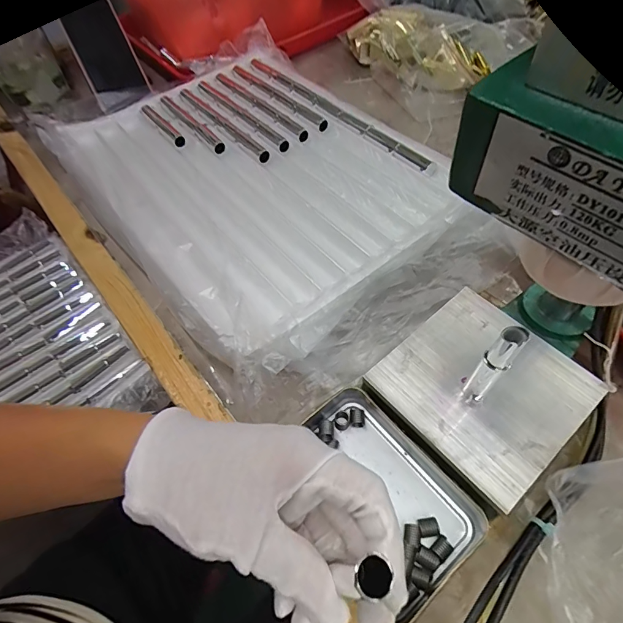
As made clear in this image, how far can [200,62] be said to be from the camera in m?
0.59

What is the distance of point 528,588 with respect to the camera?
0.26 metres

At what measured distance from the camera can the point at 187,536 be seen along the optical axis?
6.72 inches

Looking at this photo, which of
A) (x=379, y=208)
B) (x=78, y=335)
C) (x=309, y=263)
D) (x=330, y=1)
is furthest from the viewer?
(x=330, y=1)

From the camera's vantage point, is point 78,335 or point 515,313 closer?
point 515,313

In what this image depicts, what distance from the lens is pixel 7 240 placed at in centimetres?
64.7

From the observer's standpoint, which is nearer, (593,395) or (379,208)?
(593,395)

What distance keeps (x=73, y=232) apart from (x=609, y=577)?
0.55 m

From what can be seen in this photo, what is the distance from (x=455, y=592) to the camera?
0.26 m

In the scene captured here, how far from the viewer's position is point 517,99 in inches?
4.38

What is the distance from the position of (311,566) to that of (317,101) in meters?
0.51

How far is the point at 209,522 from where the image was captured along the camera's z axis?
0.17 meters

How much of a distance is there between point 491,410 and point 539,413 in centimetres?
3.2

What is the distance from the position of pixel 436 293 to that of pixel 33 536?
56.2 cm

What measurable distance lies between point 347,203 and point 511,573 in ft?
1.11

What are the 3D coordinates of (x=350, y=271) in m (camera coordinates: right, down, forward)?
(0.035, -0.036, 0.361)

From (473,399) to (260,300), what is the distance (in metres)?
0.18

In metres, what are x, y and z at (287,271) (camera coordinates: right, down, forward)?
(-0.021, -0.036, 0.364)

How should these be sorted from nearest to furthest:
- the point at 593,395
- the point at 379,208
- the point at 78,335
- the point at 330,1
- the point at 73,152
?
the point at 593,395 → the point at 379,208 → the point at 73,152 → the point at 78,335 → the point at 330,1

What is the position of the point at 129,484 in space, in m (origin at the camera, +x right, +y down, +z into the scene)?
(-0.085, 0.080, 0.186)

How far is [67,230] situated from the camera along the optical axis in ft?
1.44

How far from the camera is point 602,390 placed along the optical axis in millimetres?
279

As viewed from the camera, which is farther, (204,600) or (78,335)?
(78,335)
